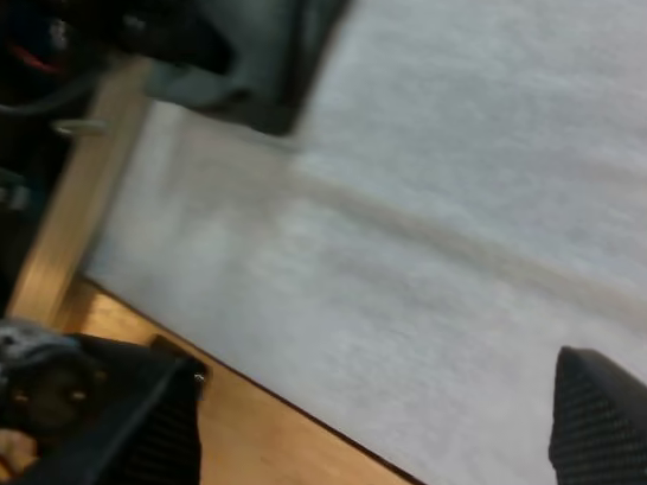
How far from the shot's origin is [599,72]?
0.408m

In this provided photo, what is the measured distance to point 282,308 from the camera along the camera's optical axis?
0.508 meters

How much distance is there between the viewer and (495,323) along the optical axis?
1.325 ft

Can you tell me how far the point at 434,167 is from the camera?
0.459m

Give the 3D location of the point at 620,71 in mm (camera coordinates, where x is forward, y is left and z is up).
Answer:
(401, -165, 95)

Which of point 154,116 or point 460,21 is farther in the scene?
point 154,116

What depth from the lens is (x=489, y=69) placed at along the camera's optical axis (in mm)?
453

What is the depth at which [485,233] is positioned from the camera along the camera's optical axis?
16.68 inches

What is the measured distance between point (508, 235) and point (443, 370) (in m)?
0.086

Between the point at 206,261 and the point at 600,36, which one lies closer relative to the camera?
the point at 600,36

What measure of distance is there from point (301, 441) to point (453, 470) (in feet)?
0.356

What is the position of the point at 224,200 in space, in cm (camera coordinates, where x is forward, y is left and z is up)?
(57.7, 7.9, 3.3)

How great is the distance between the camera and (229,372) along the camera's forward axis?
52.1 cm

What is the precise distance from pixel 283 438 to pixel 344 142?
20.7 centimetres

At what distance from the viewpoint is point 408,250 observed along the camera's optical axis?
45.5 cm

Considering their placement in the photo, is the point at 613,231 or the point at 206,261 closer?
the point at 613,231

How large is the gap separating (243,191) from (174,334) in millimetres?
126

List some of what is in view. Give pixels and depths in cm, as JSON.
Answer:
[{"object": "towel", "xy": [274, 29], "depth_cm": 55.4}, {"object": "mat", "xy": [481, 184], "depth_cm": 43.4}]
